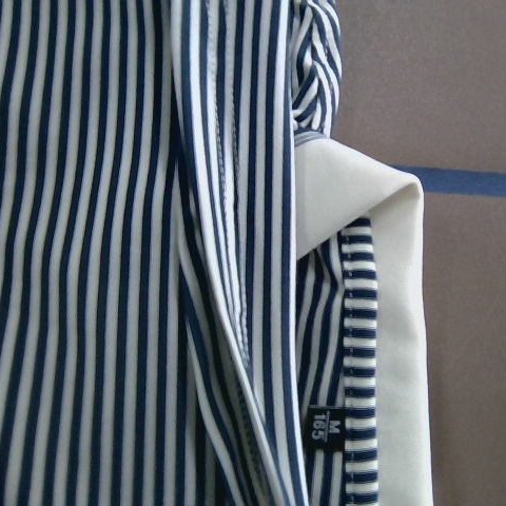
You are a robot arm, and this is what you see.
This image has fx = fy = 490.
> Estimate the camera's range to the black size tag. Use inches.
6
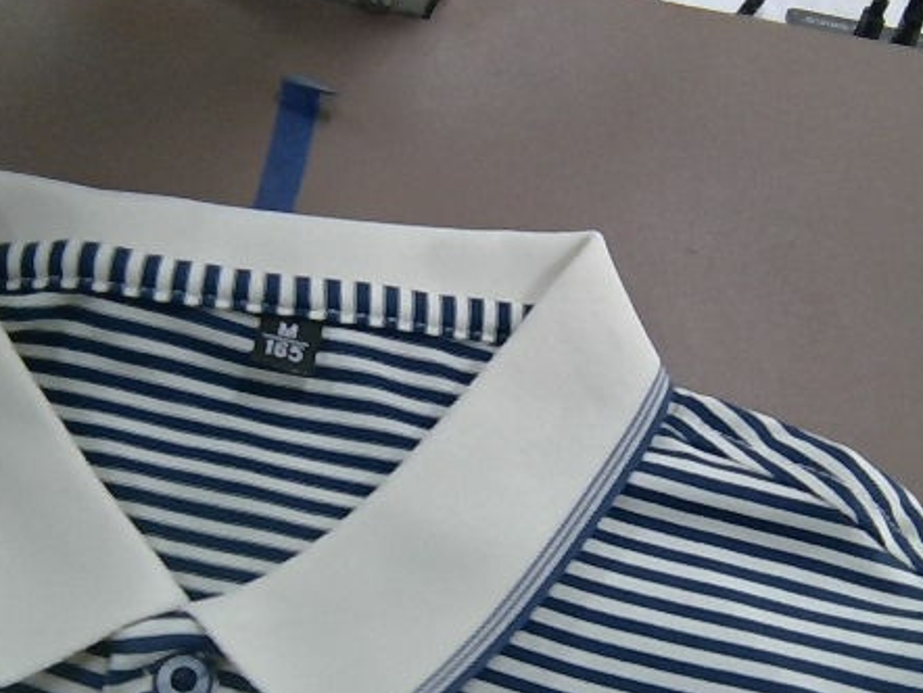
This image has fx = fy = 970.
> Estimate the camera's range to the collar. Use inches.
8
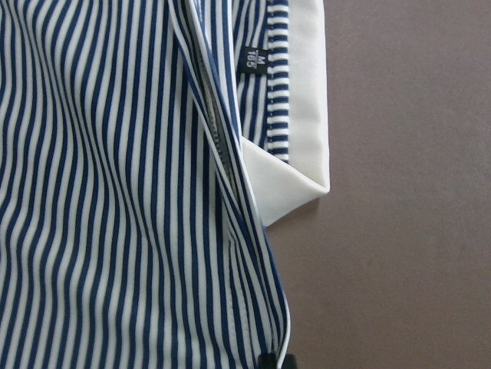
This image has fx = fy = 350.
> Estimate the camera's range to the black size tag at (253, 61). Use inches.
7
